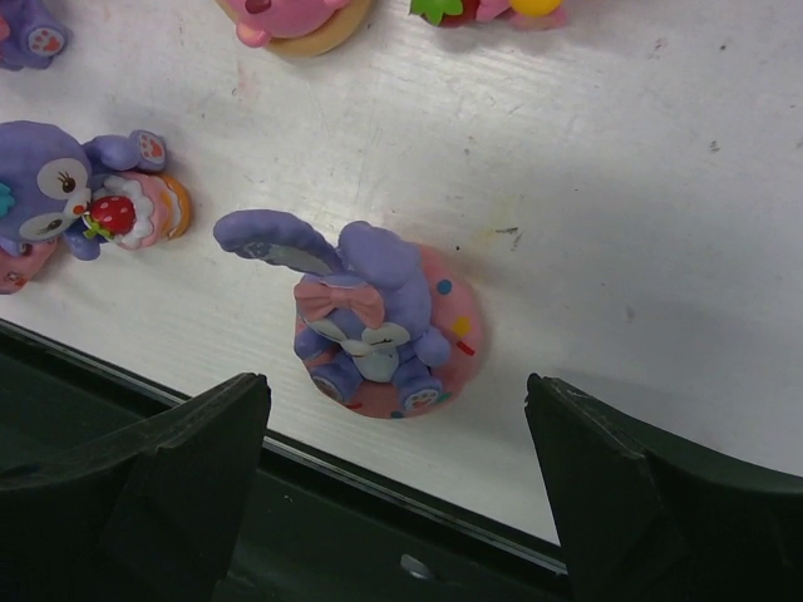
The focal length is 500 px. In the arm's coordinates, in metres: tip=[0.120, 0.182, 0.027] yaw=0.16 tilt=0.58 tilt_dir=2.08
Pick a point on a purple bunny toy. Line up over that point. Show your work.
Purple bunny toy: at (31, 36)
Where the gripper would land: (389, 361)
Offset right in the picture ≈ -0.128 m
Offset up in the picture ≈ 0.095 m
Picture right, in the arm's axes = (cos(yaw), sin(yaw)) = (cos(0.16), sin(0.16)) = (0.987, 0.159)
Picture up, in the arm's axes = (-sin(yaw), cos(yaw)) = (-0.159, 0.987)
Move = offset right × picture right + offset up × picture up = -0.128 × (0.987, 0.159) + 0.095 × (-0.159, 0.987) = (-0.141, 0.073) m
Goal = tip + move = (0.120, 0.182) + (-0.141, 0.073) = (-0.021, 0.255) m
Length of the move = √((-0.141)² + 0.073²) = 0.159 m
Lined up before the move (within 0.02 m)? 0.159 ≥ 0.02, so no
